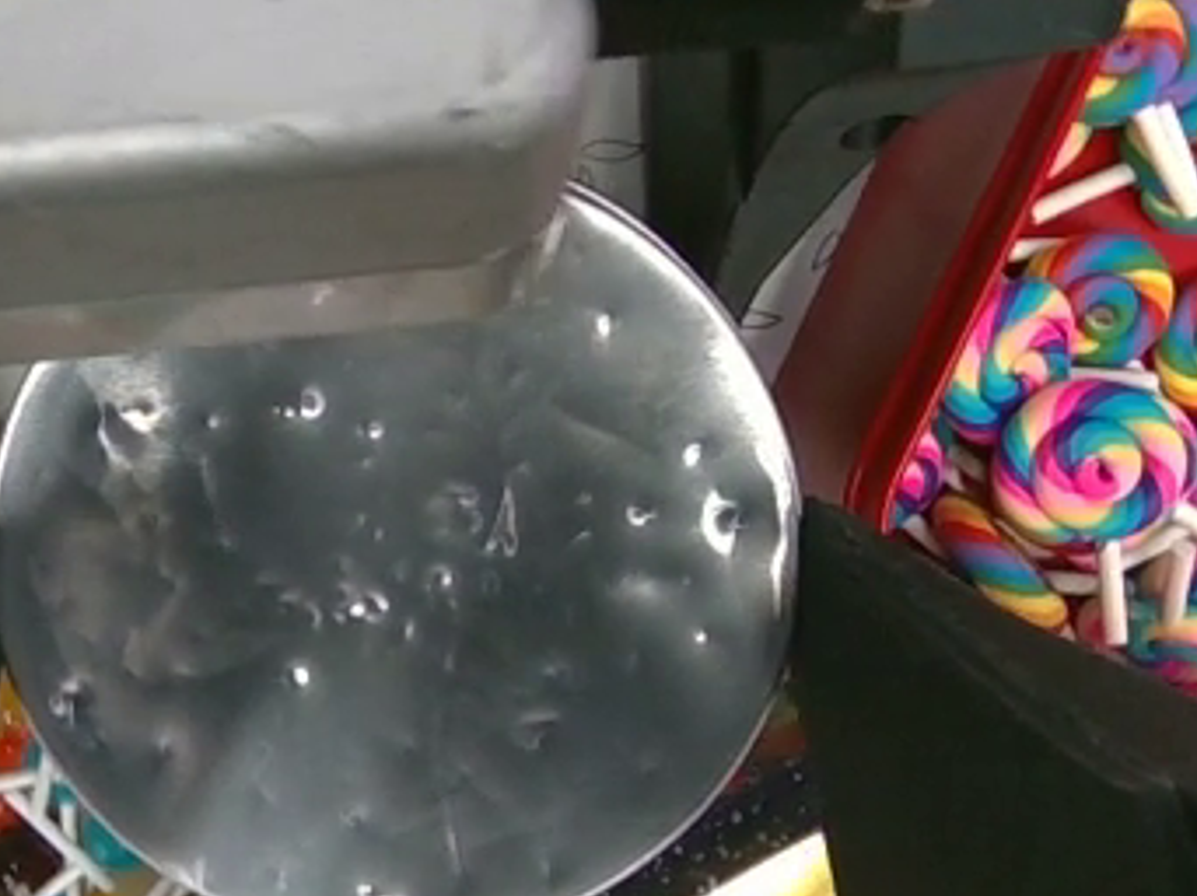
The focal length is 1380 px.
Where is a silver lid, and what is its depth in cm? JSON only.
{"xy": [393, 628], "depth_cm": 14.1}
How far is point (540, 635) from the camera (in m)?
0.141
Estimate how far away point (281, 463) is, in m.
0.139
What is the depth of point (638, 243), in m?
0.135
